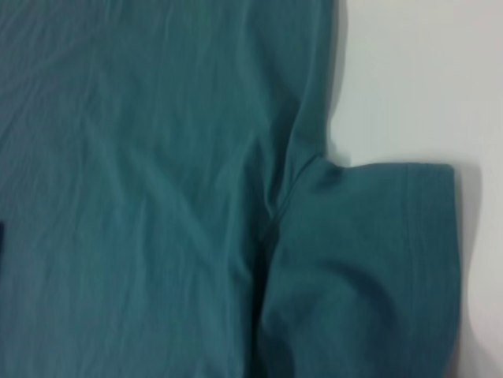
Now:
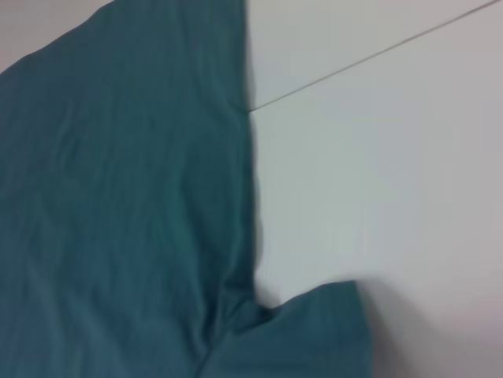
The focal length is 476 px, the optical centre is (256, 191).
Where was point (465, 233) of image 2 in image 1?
out of view
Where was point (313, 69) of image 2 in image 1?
out of view
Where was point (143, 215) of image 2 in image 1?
[201, 69]
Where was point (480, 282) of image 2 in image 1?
out of view
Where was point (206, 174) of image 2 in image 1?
[272, 17]
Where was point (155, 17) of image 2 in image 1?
out of view
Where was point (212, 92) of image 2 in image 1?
out of view
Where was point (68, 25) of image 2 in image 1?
out of view
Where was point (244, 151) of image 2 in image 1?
out of view
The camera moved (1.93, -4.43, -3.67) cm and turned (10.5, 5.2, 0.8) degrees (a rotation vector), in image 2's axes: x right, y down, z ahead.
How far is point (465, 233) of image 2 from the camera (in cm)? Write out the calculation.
Same point in image 1: out of view, so can't triangulate
Estimated depth ≈ 25.9 cm
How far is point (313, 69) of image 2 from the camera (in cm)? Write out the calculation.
Same point in image 1: out of view, so can't triangulate
Estimated depth ≈ 37.7 cm
